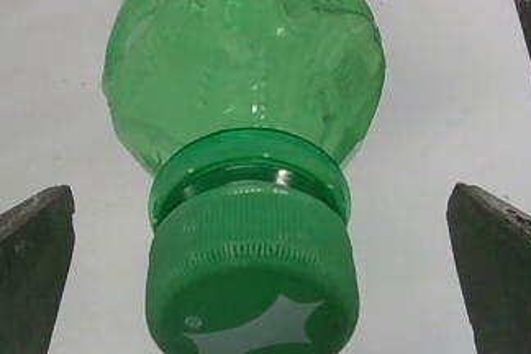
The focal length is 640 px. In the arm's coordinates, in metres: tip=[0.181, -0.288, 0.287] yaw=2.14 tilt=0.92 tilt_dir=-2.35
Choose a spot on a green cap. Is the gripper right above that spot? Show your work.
Green cap: at (253, 302)
Spot straight below the gripper: (259, 198)
Gap right in the image: about 0.016 m
Gap up in the image: about -0.008 m
Image right, in the arm's axes = (cos(yaw), sin(yaw)) = (cos(2.14), sin(2.14)) = (-0.539, 0.842)
Image up, in the arm's axes = (-sin(yaw), cos(yaw)) = (-0.842, -0.539)
Move = gap right * image right + gap up * image up = 0.016 * (-0.539, 0.842) + (-0.008) * (-0.842, -0.539) = (-0.002, 0.018) m
Goal = tip + move = (0.181, -0.288) + (-0.002, 0.018) = (0.179, -0.270) m
Length of the move = sqrt((-0.002)^2 + 0.018^2) = 0.018 m
Lined up (within 0.02 m)? 0.018 < 0.02, so yes
